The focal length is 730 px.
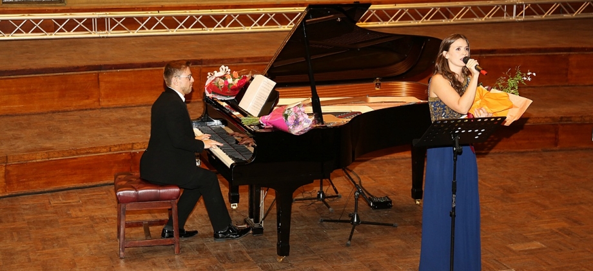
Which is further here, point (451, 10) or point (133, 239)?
point (451, 10)

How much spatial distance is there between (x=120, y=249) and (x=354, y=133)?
1633 millimetres

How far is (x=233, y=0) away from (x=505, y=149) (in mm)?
4139

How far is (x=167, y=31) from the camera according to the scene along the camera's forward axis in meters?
8.60

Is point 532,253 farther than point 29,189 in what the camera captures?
No

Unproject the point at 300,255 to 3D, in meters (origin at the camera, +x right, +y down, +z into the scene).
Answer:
(0.03, 0.78, 4.73)

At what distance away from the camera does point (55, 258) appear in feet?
15.1

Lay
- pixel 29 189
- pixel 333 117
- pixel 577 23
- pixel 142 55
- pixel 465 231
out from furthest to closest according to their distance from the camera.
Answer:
pixel 577 23 → pixel 142 55 → pixel 29 189 → pixel 333 117 → pixel 465 231

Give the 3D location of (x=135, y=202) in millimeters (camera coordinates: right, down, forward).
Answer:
(-986, 407, 4473)

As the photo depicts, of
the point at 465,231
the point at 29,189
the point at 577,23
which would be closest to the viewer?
the point at 465,231

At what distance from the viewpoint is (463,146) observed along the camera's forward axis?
13.3 ft

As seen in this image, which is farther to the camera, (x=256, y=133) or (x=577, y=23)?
(x=577, y=23)

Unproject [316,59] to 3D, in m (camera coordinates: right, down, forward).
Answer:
(0.14, -0.55, 5.28)

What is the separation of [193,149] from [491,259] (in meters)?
2.03

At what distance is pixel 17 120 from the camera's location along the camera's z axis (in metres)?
6.50

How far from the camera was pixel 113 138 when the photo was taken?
19.9ft

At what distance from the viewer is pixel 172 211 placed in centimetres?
458

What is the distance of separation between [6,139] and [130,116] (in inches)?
44.9

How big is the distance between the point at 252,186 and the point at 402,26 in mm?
4651

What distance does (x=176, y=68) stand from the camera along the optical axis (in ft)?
14.7

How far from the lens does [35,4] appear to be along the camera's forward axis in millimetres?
8703

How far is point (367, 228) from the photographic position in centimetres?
520

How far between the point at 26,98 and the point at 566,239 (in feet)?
15.5
